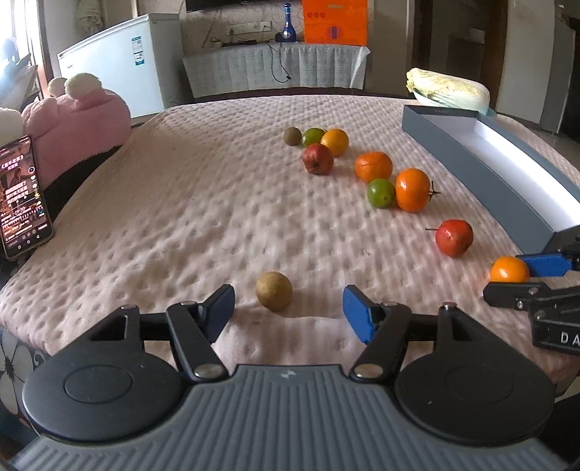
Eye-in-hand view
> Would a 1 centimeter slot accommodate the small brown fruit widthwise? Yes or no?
No.
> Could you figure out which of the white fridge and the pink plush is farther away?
The white fridge.
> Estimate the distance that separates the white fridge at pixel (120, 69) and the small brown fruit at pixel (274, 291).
About 187.1 centimeters.
